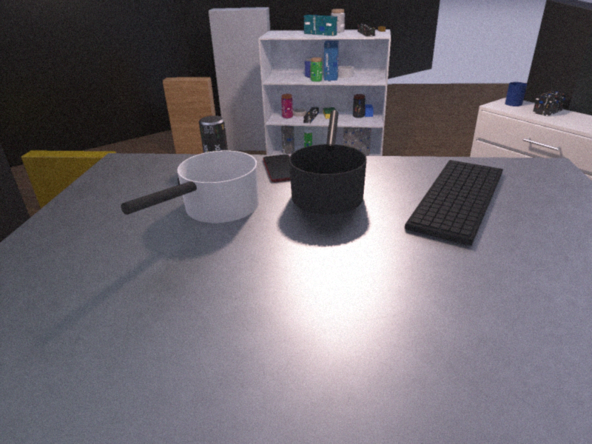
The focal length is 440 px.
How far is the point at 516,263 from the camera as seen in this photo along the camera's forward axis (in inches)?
30.53

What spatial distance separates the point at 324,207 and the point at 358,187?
0.279 ft

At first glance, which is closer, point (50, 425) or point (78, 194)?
point (50, 425)

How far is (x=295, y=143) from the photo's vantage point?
2.942 m

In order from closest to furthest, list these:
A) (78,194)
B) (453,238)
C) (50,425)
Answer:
1. (50,425)
2. (453,238)
3. (78,194)

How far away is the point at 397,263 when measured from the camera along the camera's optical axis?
2.586 feet

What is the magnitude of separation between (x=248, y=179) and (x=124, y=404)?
0.494 m

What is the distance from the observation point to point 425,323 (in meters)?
0.658

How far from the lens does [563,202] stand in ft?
3.136

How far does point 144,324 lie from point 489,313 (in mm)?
528

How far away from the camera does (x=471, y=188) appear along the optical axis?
99.6 centimetres

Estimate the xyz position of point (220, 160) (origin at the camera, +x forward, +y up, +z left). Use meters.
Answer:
(1.030, 0.143, 0.178)

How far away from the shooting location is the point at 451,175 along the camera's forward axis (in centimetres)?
105.8

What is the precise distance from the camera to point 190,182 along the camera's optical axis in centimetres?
88.0

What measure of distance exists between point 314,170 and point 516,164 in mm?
527

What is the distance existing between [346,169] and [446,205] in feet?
0.812

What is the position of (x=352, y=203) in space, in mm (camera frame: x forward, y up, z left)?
(948, 41, -122)

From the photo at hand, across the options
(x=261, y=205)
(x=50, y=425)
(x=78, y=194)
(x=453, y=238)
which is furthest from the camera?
(x=78, y=194)

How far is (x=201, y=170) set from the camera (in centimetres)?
102.3

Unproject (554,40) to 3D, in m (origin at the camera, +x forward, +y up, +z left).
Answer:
(2.080, 0.859, -1.223)

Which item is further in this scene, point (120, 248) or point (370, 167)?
point (370, 167)

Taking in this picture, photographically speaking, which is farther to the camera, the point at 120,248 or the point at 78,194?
the point at 78,194

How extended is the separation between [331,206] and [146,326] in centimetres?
44.5
